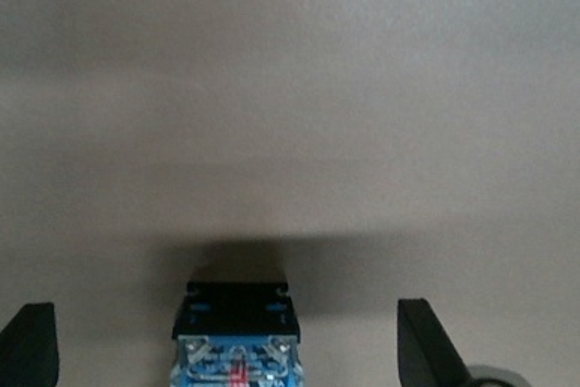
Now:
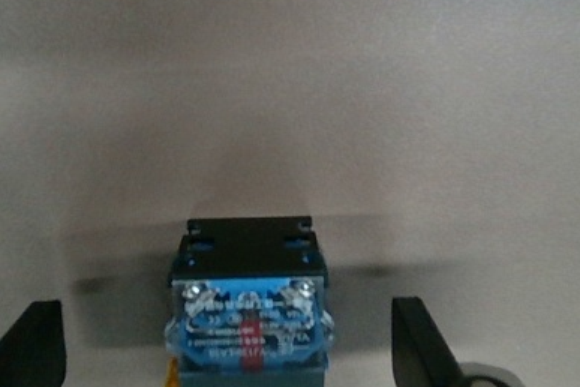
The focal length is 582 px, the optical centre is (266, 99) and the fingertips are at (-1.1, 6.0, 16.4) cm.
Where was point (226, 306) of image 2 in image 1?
[220, 357]
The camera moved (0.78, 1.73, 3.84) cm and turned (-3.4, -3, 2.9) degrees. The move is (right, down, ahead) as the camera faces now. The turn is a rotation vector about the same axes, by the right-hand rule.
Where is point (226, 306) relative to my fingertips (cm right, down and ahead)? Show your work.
In image 1: (220, 357)
Lens distortion: small
Without the rotation = (220, 357) rotated by (3.4, 3, -2.9) degrees = (263, 317)
Shift in x = 263 - 226 = 37 px
Pixels from centre = 263 - 266 = -3 px
Depth = (focal length * move right - pixels from centre * move ahead) / shift = (582 * 0.78 - (-3) * 3.84) / 37 = (453.96 - (-11.52)) / 37 = 465.48 / 37 = 12.6 cm
Right of the camera = (x - centre x) * depth / focal length = (226 - 266) * 12.6 / 582 = -0.9 cm
Down from the camera = (y - centre y) * depth / focal length = (306 - 99) * 12.6 / 582 = 4.5 cm
From the fingertips = (right, down, depth) - fingertips = (-0.9, 4.5, 12.6) - (-1.1, 6.0, 16.4) = (0.2, -1.5, -3.8) cm
Between the fingers? no
